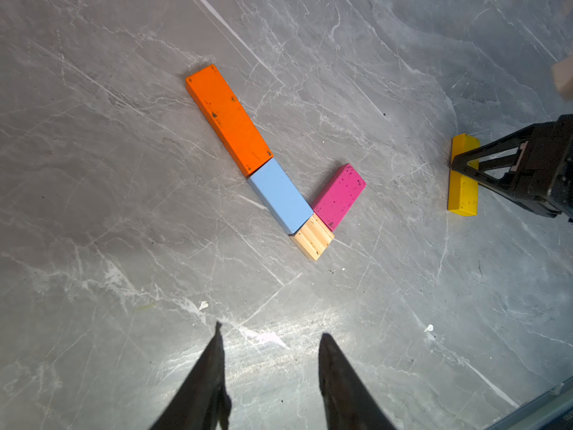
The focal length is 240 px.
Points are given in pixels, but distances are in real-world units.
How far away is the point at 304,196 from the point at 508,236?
0.305 metres

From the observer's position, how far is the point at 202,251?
0.198 metres

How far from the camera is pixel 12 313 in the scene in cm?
15.1

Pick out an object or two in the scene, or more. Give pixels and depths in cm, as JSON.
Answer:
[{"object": "pink block", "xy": [338, 195], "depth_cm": 23.3}, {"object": "orange block", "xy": [229, 119], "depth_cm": 20.0}]

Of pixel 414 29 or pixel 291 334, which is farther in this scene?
pixel 414 29

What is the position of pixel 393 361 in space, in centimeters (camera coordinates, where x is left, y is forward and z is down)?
(-11.0, 25.9, 14.2)

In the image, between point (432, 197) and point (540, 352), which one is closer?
point (432, 197)

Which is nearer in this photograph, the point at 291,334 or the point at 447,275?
the point at 291,334

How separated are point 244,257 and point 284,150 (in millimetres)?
101

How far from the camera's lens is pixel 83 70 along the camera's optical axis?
176 millimetres

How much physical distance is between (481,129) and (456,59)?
9.5cm

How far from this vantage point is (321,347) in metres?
0.091

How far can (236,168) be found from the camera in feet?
0.701

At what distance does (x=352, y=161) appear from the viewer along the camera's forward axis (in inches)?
10.22

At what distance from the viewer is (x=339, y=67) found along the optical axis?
26.3cm

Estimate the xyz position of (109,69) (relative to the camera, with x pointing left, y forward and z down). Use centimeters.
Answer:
(14.1, 18.2, -10.8)

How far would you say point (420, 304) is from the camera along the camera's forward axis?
277 mm

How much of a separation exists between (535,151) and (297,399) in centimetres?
29.6
